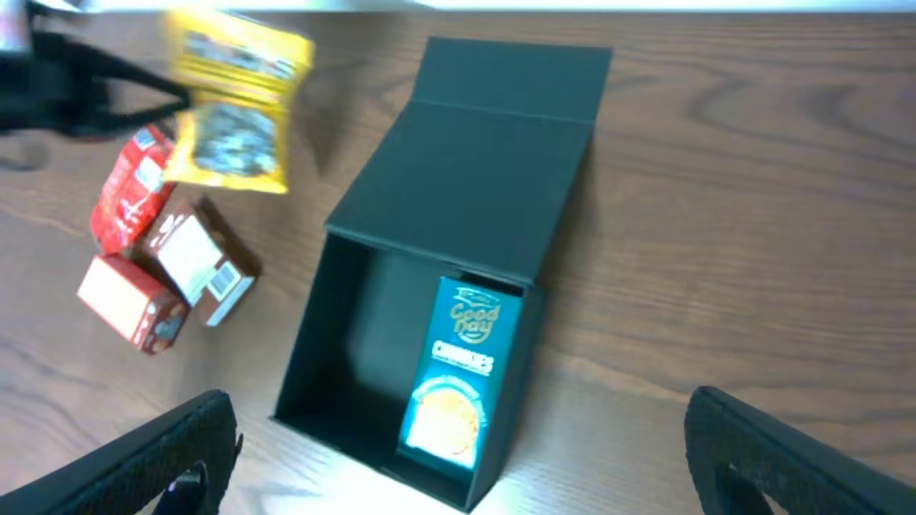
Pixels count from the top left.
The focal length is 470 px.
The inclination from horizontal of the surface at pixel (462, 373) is 1°.
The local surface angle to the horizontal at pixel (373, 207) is 27°.
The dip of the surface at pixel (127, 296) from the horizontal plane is 1°.
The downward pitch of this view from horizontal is 68°.
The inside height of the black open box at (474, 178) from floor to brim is 3.1 inches.
